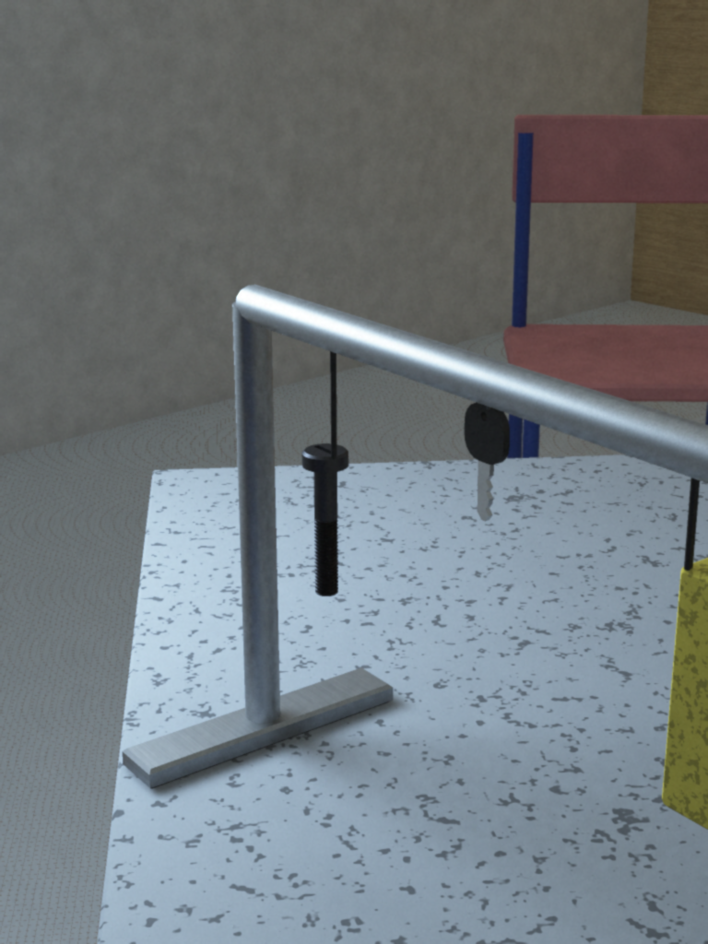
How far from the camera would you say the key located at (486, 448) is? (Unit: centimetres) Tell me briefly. Somewhere near 60.7 centimetres.
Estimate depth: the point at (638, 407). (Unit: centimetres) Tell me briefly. Maybe 53.1 centimetres.
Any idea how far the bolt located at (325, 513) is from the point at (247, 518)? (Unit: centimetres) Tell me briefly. ~6.4 centimetres
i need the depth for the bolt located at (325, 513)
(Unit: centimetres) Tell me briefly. About 71.4 centimetres from the camera.
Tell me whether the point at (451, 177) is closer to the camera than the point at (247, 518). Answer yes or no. No
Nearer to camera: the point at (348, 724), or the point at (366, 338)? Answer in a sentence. It looks like the point at (366, 338) is nearer.
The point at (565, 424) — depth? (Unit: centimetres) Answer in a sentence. It's about 55.2 centimetres away.
